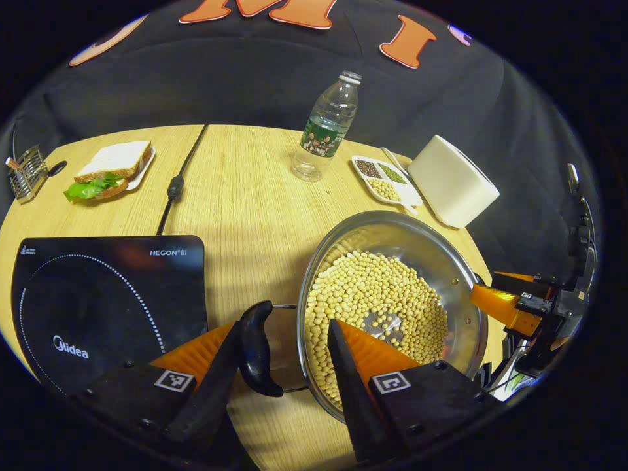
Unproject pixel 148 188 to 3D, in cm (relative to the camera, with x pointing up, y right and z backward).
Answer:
(7.7, -23.0, -21.6)

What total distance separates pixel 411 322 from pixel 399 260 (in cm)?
9.9

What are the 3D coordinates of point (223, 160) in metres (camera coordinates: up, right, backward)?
(0.146, -0.149, -0.305)

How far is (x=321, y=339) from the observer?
0.170m

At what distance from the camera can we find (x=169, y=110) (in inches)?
12.89

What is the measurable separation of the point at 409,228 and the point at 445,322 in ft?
0.545

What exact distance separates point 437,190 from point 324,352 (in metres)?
0.428

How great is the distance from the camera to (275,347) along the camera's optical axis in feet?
0.541

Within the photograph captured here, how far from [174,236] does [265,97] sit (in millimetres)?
457

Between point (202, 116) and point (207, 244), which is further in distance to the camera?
point (202, 116)

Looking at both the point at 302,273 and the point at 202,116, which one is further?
the point at 202,116

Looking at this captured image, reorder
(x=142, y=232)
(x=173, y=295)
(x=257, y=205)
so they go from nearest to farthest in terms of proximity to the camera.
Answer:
(x=173, y=295)
(x=142, y=232)
(x=257, y=205)

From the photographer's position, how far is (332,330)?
0.129 metres

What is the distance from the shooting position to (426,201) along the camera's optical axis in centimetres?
45.7

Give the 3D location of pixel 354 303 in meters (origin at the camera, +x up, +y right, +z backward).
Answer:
(-0.083, 0.045, -0.212)

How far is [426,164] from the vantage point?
0.432 m

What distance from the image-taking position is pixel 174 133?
319 mm

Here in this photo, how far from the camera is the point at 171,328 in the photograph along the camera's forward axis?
11.1 cm

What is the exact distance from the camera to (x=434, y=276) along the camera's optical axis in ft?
0.867

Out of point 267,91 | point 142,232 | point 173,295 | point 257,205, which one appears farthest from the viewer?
point 267,91

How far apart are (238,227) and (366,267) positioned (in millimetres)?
164

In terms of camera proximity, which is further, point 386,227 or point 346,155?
point 346,155

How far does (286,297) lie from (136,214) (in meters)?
0.218
